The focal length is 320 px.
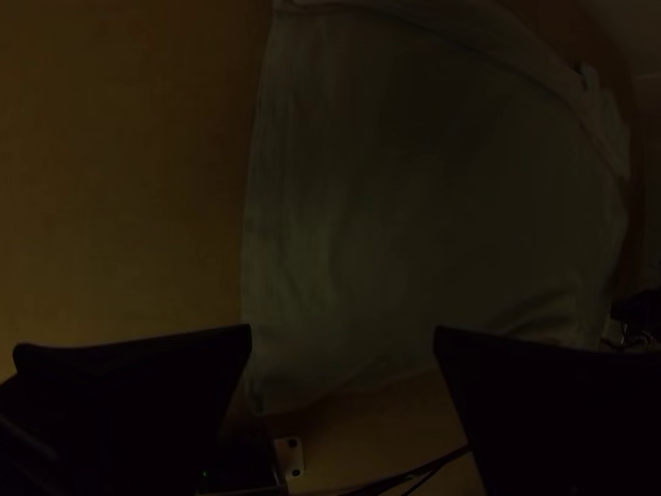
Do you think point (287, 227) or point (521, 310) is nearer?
point (287, 227)

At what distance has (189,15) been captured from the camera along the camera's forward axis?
16.7 centimetres

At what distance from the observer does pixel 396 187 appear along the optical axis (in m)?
0.236

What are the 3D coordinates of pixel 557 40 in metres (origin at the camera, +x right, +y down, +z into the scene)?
(0.342, -0.321, 0.310)

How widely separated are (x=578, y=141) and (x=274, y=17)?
42.1 cm

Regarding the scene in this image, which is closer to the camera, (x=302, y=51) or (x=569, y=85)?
(x=302, y=51)

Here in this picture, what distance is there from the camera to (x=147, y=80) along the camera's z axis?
165 mm

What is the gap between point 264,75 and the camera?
0.629 ft

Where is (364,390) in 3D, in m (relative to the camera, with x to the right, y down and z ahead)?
(0.028, 0.121, 0.248)

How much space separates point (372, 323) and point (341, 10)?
0.253 meters

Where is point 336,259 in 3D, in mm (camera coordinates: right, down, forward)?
(4, 8, 226)

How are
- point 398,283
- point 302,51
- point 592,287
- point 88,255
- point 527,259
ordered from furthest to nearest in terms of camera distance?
point 592,287 → point 527,259 → point 398,283 → point 302,51 → point 88,255

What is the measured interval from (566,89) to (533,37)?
8.5 cm

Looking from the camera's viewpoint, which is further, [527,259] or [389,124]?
[527,259]

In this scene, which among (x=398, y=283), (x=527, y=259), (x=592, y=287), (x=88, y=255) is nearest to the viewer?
(x=88, y=255)

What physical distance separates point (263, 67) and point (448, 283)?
0.752 ft

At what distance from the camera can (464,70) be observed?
24.5 centimetres

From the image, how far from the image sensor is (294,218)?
0.695 ft

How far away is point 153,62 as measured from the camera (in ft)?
0.540

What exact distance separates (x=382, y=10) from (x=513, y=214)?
0.234 metres

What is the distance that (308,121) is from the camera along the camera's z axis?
20.6cm

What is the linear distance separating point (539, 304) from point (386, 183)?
0.259m

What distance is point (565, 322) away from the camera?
0.355 meters
